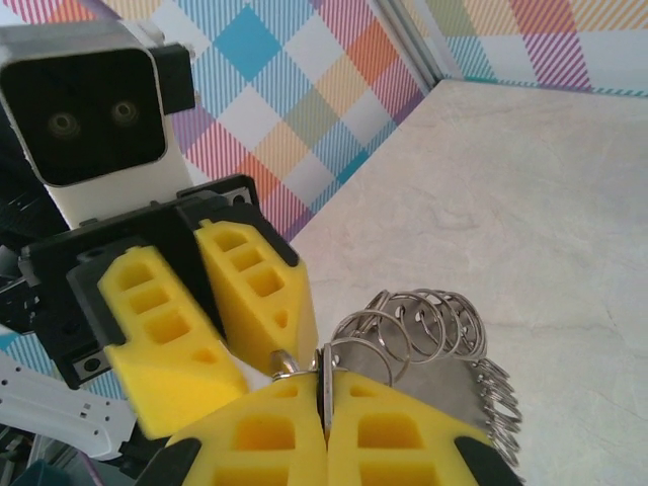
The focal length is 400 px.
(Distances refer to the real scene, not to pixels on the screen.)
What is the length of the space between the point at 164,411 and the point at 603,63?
0.633m

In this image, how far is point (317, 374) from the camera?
0.089 metres

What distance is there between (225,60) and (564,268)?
598 mm

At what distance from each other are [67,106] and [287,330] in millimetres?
95

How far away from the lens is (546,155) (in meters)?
0.519

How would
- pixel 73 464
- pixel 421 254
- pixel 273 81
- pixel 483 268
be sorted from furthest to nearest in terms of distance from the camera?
pixel 73 464 → pixel 273 81 → pixel 421 254 → pixel 483 268

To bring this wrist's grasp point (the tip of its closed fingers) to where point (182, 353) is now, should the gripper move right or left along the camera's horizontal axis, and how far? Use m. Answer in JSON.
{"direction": "left", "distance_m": 0.037}

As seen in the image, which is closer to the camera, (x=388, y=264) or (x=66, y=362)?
(x=66, y=362)

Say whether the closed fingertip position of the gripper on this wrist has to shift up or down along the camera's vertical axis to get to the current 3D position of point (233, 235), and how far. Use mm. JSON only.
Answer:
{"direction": "up", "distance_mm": 38}

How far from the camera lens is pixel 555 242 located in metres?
0.443

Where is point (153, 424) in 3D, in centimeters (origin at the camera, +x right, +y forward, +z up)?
(-4.5, 10.7, -4.9)

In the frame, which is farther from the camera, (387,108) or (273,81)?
(387,108)

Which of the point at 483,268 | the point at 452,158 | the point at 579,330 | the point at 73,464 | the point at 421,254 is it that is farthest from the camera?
the point at 73,464

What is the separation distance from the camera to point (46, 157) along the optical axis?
0.127m

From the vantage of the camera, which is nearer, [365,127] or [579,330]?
[579,330]

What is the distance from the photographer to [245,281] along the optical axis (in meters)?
0.128

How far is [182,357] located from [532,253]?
17.67 inches

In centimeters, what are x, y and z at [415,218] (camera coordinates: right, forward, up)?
(14.7, 60.8, 4.0)

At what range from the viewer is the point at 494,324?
0.433 meters

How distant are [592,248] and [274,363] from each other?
16.61 inches

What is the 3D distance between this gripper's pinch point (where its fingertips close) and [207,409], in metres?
0.033

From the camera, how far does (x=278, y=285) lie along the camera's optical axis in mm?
132

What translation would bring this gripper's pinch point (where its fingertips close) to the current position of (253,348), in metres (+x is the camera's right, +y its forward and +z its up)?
(-0.023, 0.040, 0.000)

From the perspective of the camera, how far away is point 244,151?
0.750 m

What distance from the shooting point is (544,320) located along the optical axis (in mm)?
403

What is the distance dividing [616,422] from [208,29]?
72.9 cm

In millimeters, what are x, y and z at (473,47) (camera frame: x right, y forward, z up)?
(262, 671, 336)
